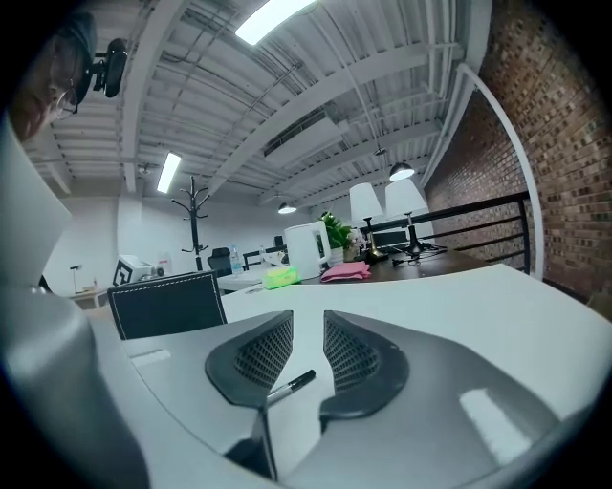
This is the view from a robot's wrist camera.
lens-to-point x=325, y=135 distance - 2.18 m
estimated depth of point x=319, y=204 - 5.36 m
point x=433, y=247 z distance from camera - 0.59 m
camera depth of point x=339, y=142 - 2.94 m
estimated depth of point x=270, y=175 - 3.76 m
